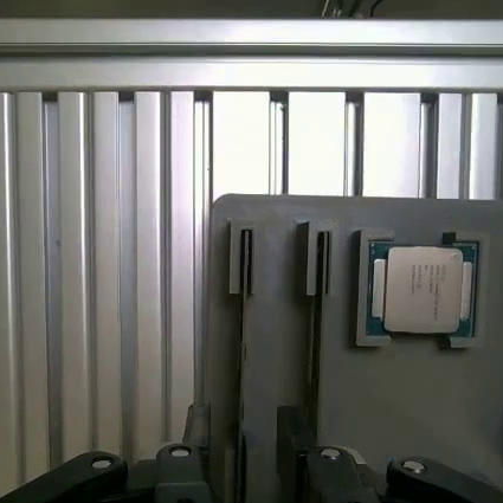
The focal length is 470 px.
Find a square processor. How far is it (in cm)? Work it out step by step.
Pixel: (425, 275)
Edge pixels: (421, 332), (425, 246)
Span in the image = √((425 - 421)² + (332 - 246)²) = 86 px
Actual span ≈ 4.2 cm
Depth = focal length × actual span / span in the image = 470 × 4.2 / 86 = 23.0 cm
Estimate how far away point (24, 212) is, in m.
0.25
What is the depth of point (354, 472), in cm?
10.0
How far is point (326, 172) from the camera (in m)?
0.25
